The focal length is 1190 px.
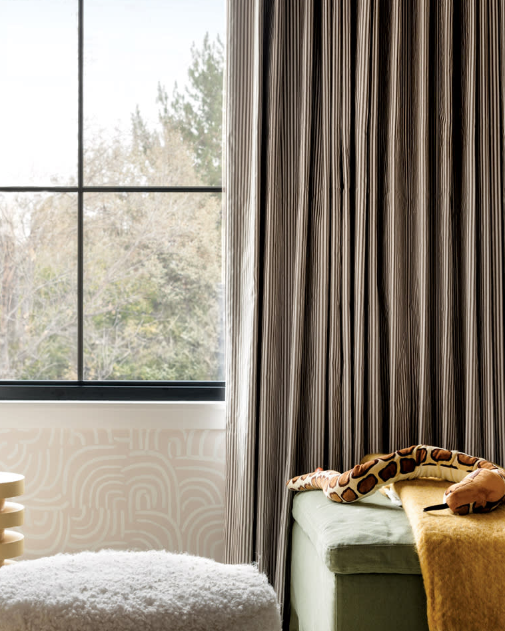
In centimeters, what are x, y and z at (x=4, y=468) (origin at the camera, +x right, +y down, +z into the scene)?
(-66, 40, 319)

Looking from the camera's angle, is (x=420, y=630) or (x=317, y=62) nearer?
(x=420, y=630)

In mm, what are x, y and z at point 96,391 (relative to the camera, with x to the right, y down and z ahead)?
(-423, 205, 3240)

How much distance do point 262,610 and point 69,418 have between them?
145 centimetres

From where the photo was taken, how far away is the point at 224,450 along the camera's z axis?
314cm

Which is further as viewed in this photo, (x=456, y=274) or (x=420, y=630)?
(x=456, y=274)

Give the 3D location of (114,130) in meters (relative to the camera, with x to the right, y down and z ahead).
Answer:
(-0.38, -0.51, 3.28)

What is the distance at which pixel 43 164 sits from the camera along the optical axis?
3.29m

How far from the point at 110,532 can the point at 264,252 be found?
864 mm

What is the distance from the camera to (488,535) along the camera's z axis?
2256mm

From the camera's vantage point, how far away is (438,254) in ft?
9.99

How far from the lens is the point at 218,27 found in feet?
10.7

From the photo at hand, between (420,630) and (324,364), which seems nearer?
(420,630)

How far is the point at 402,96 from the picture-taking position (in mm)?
3048

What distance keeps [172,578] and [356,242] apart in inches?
53.3

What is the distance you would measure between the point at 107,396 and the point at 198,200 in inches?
23.3

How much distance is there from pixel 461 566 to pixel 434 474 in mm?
481

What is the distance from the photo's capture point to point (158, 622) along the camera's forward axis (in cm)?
173

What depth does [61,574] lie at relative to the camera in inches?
74.8

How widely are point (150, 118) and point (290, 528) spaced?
118 centimetres

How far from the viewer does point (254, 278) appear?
304cm
